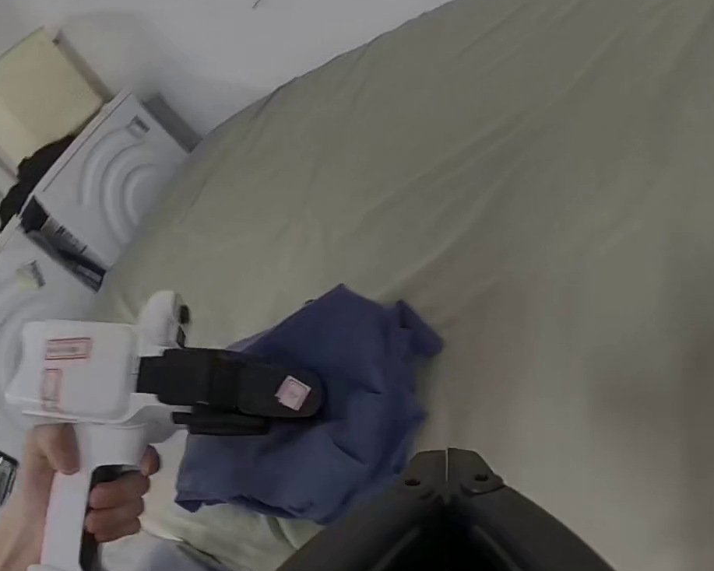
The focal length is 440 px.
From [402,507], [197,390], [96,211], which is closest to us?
[402,507]

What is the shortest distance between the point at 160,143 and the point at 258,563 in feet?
5.043

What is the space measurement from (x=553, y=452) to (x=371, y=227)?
31.1 centimetres

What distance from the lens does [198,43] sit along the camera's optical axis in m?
1.349

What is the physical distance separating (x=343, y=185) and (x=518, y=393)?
385mm

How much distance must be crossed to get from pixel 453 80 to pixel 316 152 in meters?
0.252

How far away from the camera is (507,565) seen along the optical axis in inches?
2.47

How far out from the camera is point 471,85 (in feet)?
1.771

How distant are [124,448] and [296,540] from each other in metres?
0.156

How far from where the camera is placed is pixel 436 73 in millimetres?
636

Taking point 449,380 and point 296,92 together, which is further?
point 296,92

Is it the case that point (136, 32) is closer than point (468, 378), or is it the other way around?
point (468, 378)

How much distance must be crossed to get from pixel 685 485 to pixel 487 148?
0.367 m

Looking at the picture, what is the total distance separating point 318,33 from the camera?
3.968 feet

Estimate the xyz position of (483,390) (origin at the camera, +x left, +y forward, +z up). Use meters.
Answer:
(-0.084, 0.287, -0.073)

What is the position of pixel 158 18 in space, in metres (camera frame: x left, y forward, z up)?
(0.744, 1.294, 0.910)

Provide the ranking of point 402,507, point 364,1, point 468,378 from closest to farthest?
1. point 402,507
2. point 468,378
3. point 364,1

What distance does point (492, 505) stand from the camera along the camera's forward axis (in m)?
0.077

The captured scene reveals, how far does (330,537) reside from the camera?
7.4 cm

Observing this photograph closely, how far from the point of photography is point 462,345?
318mm

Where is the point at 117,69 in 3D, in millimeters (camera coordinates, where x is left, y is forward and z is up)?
(1015, 1524, 845)

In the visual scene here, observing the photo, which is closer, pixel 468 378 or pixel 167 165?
pixel 468 378

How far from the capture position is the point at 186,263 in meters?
0.778
